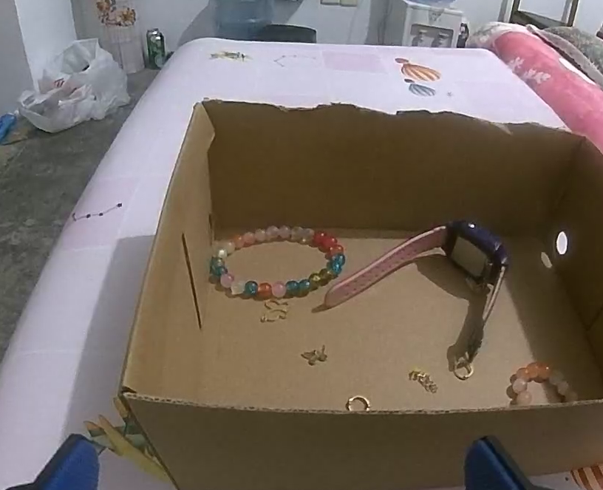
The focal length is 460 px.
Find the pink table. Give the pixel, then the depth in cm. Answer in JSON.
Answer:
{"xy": [143, 176], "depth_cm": 42.6}

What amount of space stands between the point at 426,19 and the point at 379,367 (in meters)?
1.89

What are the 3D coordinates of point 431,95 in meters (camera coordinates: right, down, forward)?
(0.184, -0.218, 0.612)

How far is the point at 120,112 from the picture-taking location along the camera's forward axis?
1.59 metres

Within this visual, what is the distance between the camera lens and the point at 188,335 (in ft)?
0.79

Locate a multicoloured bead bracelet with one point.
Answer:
(276, 262)

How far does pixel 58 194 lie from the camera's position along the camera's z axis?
1.21 metres

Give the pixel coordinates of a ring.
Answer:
(355, 400)

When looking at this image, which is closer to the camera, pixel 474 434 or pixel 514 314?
pixel 474 434

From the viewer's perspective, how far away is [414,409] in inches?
10.19

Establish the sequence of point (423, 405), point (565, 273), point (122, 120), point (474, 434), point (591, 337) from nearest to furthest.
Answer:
point (474, 434) → point (423, 405) → point (591, 337) → point (565, 273) → point (122, 120)

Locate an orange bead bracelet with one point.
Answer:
(539,383)

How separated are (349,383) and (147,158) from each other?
1.031ft

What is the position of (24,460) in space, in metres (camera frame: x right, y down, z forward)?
(-0.168, 0.124, 0.214)

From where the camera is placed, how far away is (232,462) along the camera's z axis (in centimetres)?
17.3

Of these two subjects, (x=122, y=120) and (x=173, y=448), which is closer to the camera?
(x=173, y=448)

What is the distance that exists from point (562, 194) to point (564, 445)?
9.18 inches

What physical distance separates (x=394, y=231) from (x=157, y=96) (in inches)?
15.03

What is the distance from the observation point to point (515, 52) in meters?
0.75

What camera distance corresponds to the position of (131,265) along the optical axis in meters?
0.34

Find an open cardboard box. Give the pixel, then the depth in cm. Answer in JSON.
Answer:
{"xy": [350, 449], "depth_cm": 16.5}

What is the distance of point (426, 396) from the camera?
0.868 ft
